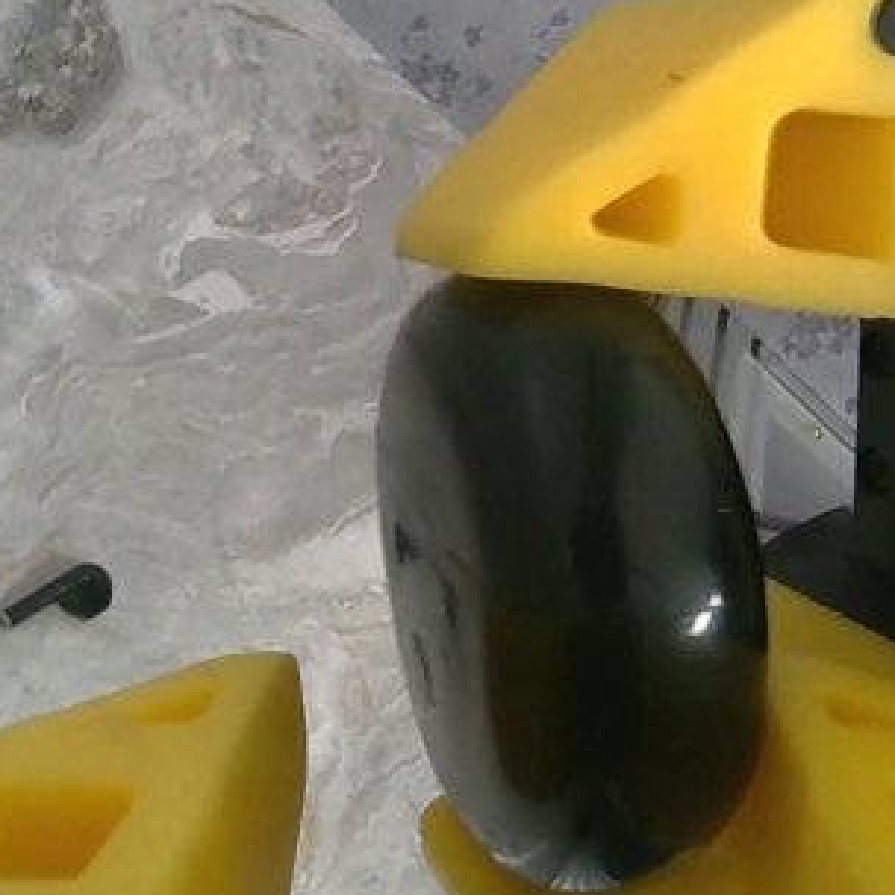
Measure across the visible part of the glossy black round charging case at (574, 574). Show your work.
Physical span ≈ 4.1 cm
Edge pixels: (538, 282), (613, 881)
Apparent span = √((613 − 538)² + (881 − 282)²) = 604 px
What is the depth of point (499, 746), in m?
0.076
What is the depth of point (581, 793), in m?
0.073
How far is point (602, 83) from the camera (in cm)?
9.3
